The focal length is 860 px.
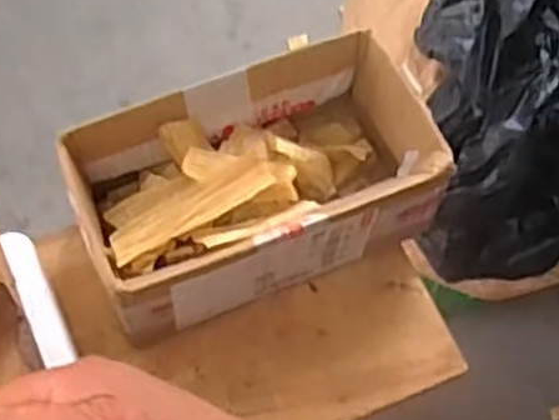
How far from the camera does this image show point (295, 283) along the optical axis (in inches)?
21.90

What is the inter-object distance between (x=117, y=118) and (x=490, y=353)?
0.559m

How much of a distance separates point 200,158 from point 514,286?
0.478 metres

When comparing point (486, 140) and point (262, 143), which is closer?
point (262, 143)

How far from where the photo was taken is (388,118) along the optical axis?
56.0 centimetres

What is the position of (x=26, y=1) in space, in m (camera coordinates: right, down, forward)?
(-0.335, -0.276, 1.127)

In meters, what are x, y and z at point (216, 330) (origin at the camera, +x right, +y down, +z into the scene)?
(-0.040, 0.077, 0.553)

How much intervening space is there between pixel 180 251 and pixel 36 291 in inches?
3.39

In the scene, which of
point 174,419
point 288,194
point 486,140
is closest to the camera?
point 174,419

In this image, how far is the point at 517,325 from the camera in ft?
3.099

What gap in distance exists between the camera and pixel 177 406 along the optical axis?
32.1cm

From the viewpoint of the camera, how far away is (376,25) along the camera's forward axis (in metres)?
0.837

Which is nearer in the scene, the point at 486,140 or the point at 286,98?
the point at 286,98

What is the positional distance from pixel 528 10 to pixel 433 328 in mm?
301

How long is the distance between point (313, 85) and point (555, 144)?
27.2 cm

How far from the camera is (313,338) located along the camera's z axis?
1.811 feet

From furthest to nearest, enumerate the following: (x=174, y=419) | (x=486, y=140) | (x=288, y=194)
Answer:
(x=486, y=140) > (x=288, y=194) > (x=174, y=419)

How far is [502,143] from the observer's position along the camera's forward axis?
712 millimetres

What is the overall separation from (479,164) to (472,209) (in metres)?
0.042

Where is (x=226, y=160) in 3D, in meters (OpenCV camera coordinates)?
(-0.033, -0.030, 0.529)

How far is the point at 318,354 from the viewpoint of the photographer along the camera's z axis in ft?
1.794

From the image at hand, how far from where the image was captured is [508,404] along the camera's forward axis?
2.988 ft
